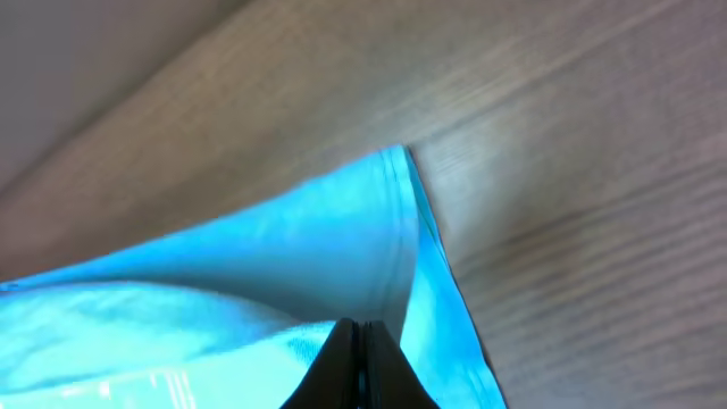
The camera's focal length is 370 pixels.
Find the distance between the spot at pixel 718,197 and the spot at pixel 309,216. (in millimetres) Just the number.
252
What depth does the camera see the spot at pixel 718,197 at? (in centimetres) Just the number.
20.8
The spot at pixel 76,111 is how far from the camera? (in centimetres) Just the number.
32.9
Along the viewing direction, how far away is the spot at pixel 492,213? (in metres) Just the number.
0.245
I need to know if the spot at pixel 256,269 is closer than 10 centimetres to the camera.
no
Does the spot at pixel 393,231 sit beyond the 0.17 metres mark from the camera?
yes
